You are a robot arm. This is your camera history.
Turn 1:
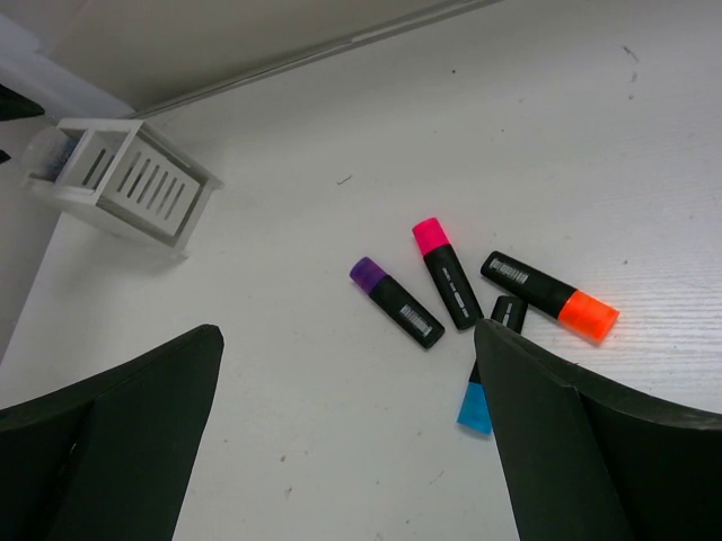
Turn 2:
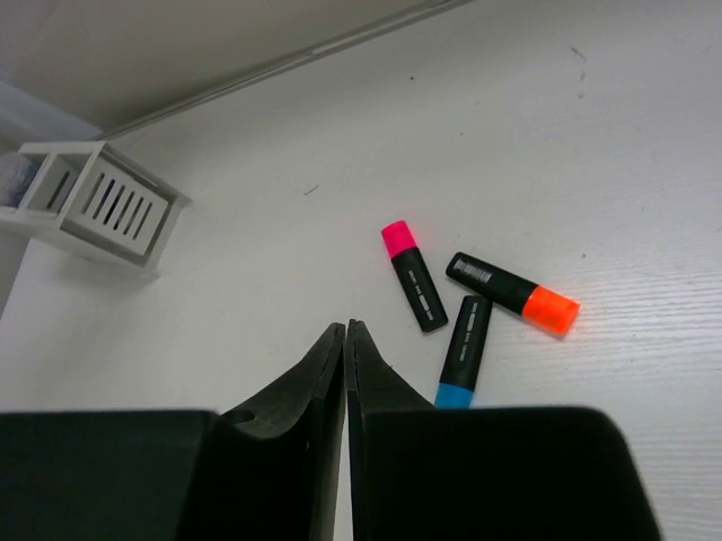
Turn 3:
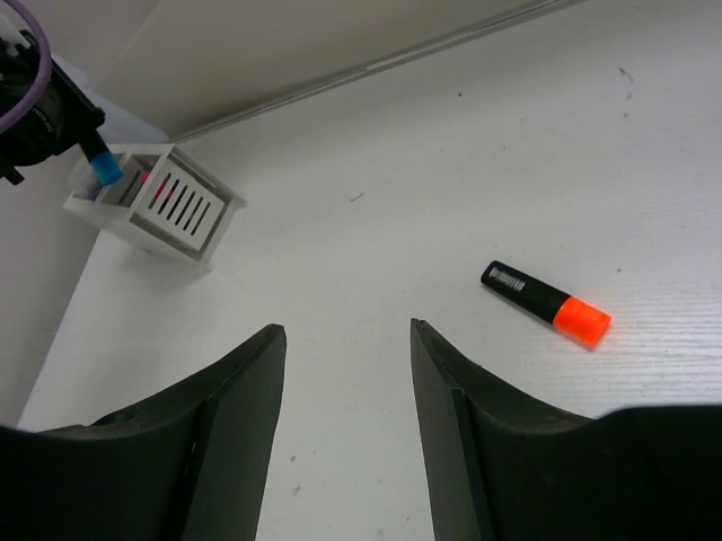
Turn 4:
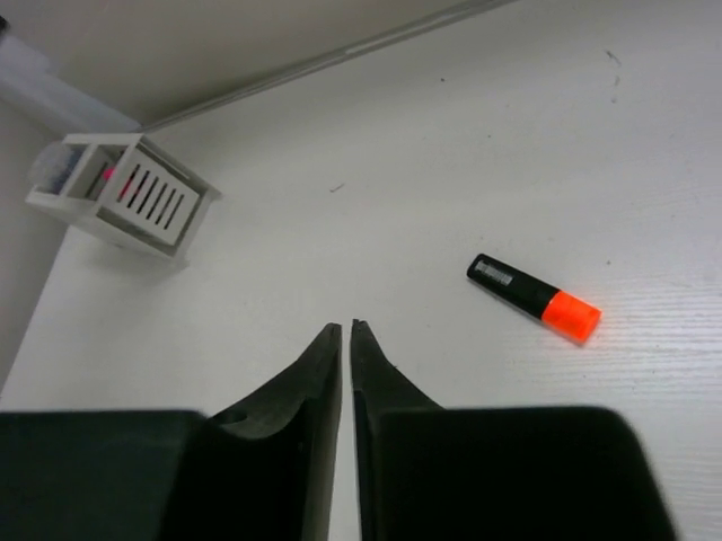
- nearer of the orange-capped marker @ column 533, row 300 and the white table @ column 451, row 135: orange-capped marker
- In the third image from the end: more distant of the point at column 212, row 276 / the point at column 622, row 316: point at column 212, row 276
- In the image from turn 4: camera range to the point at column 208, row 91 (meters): 0.76
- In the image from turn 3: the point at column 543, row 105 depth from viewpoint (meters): 0.44
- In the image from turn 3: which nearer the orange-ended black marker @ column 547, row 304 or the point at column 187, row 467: point at column 187, row 467
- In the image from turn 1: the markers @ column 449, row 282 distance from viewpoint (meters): 0.37
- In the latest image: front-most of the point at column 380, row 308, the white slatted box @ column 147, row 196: point at column 380, row 308
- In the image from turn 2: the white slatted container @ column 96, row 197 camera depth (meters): 0.48
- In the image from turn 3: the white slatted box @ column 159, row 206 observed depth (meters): 0.52
